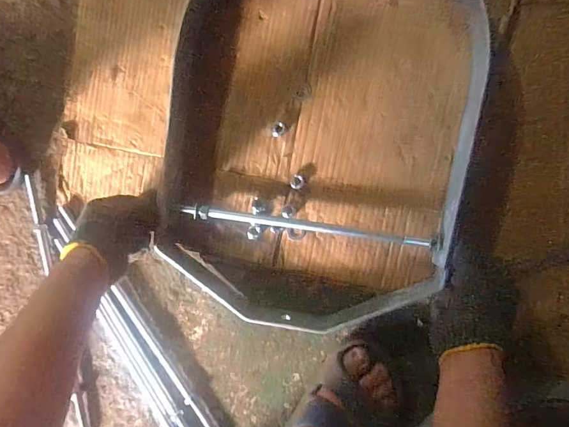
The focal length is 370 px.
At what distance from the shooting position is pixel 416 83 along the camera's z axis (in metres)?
0.48

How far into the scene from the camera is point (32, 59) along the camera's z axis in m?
0.57

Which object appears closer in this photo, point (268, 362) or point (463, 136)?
point (463, 136)

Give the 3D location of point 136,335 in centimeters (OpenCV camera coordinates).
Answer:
(-23.1, 19.0, 58.0)

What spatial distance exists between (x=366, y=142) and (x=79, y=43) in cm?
43.9

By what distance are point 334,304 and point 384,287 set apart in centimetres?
7.4

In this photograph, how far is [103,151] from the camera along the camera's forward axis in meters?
0.55

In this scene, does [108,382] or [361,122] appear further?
[108,382]

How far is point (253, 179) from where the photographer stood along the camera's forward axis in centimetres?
51.6

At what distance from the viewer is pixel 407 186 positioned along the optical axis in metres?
0.49

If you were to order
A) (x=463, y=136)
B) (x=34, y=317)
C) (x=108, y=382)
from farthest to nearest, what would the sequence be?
(x=108, y=382)
(x=463, y=136)
(x=34, y=317)

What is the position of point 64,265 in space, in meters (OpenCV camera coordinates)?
(-0.218, 0.052, 0.370)

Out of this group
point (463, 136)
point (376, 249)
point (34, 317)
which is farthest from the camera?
point (376, 249)

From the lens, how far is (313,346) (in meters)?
0.54

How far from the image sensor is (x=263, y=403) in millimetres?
563

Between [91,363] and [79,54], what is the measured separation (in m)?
0.48

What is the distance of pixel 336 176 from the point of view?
1.636 feet

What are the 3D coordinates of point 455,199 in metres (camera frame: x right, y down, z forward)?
(0.207, -0.017, 0.448)

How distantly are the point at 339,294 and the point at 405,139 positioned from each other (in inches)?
8.97

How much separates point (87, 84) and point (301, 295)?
43.7 cm

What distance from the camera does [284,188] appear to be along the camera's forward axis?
512 mm

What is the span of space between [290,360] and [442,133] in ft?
1.26

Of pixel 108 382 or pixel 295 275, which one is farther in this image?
pixel 108 382
